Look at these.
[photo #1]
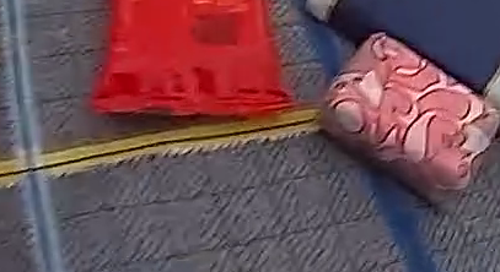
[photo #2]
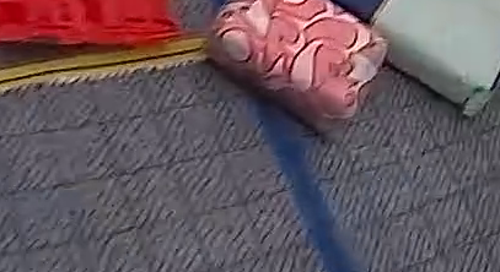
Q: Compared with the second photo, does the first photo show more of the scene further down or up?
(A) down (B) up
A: (B)
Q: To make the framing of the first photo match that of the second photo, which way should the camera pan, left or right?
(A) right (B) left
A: (A)
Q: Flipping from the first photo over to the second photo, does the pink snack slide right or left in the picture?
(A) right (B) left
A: (B)
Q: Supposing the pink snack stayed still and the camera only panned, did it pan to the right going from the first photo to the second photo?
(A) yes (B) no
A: (A)
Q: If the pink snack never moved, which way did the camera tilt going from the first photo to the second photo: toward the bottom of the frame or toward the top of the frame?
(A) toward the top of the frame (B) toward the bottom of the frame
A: (B)
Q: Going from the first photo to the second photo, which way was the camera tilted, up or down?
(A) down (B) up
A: (A)
